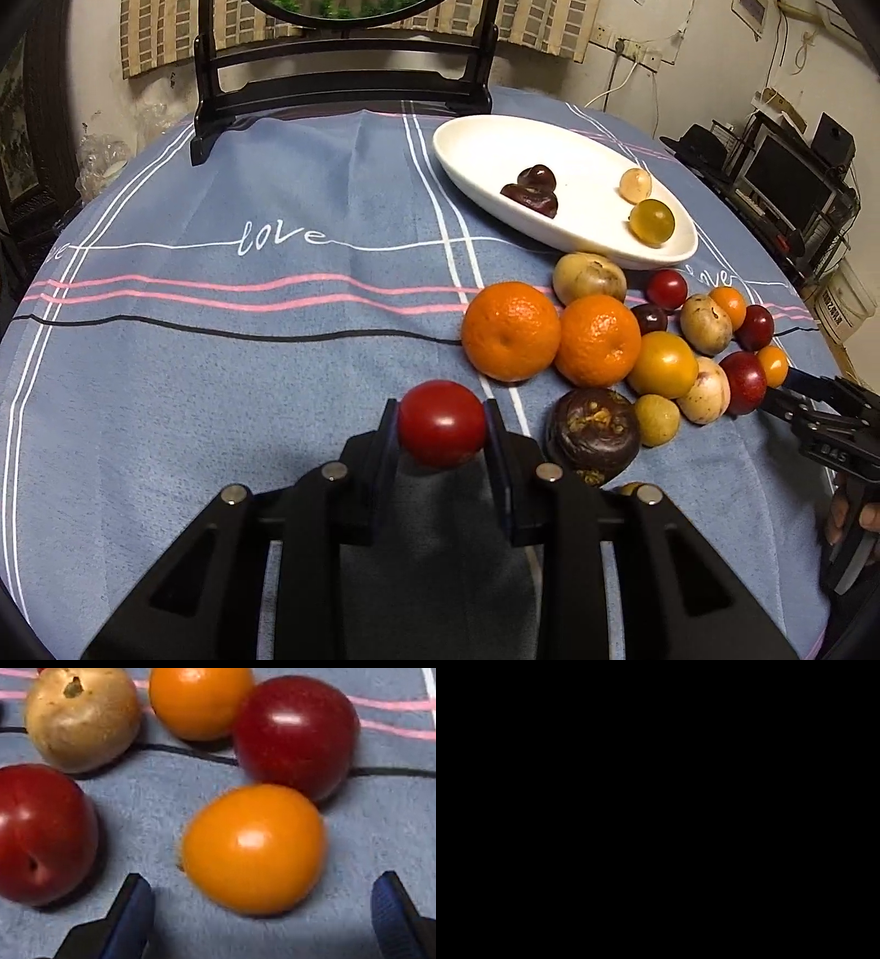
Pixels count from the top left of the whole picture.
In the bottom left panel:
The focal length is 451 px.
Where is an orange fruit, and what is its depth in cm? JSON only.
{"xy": [255, 848], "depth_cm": 10.7}
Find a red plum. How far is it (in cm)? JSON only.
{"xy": [31, 834], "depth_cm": 10.6}
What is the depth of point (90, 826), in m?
0.120
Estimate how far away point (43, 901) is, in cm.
11.4
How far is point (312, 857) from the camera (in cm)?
10.9
